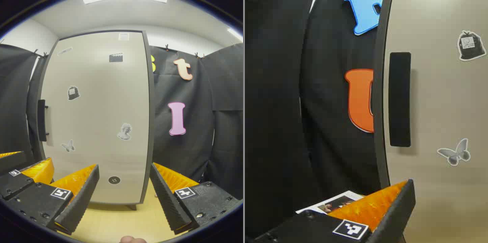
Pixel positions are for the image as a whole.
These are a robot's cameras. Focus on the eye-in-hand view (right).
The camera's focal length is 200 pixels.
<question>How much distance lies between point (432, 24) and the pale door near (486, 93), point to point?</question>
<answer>The straight-line distance between point (432, 24) and the pale door near (486, 93) is 148 millimeters.</answer>
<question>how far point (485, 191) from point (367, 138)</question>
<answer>Measured in 3D, the distance from point (485, 191) to point (367, 138) is 624 millimeters.</answer>
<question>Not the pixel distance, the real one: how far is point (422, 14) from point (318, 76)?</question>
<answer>From point (422, 14) to point (318, 76) it is 716 millimeters.</answer>
